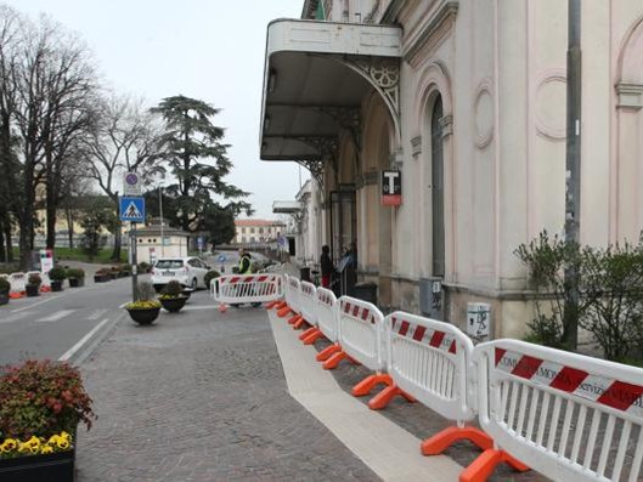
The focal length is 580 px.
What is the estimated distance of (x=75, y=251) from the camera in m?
68.2

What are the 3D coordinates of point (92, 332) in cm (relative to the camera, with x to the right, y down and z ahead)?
(-469, 189, 1254)

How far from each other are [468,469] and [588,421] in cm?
188

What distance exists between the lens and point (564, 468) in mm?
3295

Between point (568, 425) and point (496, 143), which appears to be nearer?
point (568, 425)

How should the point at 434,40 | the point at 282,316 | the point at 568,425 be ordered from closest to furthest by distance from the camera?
the point at 568,425
the point at 434,40
the point at 282,316

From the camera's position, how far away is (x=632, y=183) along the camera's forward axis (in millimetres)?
8066

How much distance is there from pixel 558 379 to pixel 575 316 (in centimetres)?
313

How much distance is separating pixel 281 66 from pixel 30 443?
10.5 meters

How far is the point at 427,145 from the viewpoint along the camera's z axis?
1145 cm

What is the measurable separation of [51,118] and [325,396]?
108 ft

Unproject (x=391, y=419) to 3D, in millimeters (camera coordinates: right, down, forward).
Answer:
(696, 1735, 5600)

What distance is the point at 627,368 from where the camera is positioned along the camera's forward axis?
2.86 meters

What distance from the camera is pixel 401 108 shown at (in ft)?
40.2

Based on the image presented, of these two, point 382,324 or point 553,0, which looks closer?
point 382,324

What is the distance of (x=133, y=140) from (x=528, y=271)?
4808cm

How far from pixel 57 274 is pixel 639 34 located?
1042 inches

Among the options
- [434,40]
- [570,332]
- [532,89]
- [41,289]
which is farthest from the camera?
[41,289]

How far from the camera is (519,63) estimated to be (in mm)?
7859

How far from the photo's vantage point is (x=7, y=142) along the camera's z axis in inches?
1353

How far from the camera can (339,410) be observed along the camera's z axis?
19.5 feet

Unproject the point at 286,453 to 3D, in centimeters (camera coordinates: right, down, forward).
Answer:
(-27, 174, 479)

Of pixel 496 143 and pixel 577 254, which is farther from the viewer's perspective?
pixel 496 143
